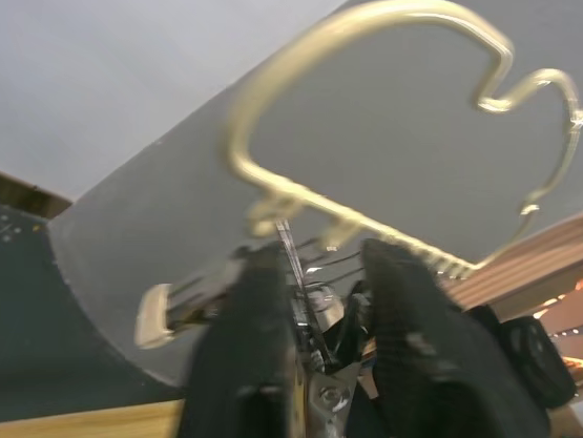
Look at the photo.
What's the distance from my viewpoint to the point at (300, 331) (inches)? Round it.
about 4 in

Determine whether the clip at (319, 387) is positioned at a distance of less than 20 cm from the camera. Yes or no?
yes

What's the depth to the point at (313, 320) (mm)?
about 97 mm

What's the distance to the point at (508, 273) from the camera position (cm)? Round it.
about 47 cm

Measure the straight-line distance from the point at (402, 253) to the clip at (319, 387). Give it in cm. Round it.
about 4 cm

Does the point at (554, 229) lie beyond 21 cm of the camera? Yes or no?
yes

